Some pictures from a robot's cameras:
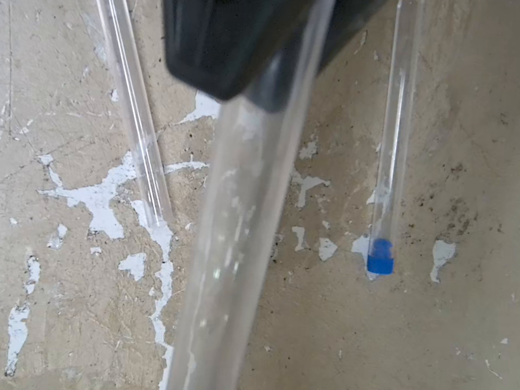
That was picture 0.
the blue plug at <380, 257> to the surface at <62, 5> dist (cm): 23.3
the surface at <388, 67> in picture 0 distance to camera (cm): 25.8
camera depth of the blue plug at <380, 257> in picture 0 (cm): 26.2
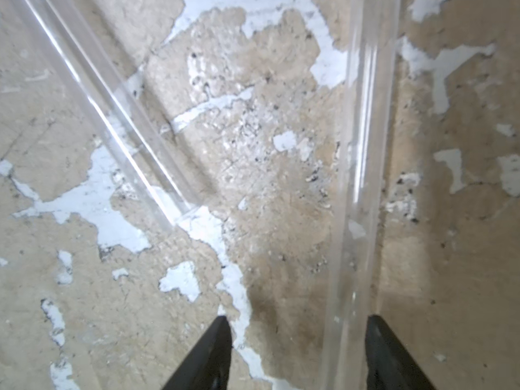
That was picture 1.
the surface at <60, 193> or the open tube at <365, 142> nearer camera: open tube at <365, 142>
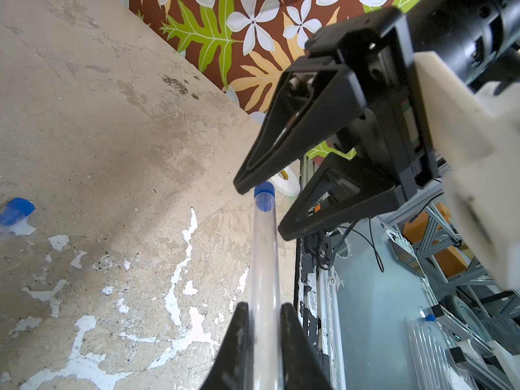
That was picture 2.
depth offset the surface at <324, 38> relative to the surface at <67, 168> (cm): -12.3
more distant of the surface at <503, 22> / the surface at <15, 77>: surface at <15, 77>
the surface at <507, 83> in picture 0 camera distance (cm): 30.1
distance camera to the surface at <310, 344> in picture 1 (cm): 11.6
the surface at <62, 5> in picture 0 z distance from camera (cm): 17.4
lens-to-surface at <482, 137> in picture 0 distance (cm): 29.9
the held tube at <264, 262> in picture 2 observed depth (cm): 11.0
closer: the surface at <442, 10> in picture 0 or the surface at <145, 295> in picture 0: surface at <145, 295> in picture 0
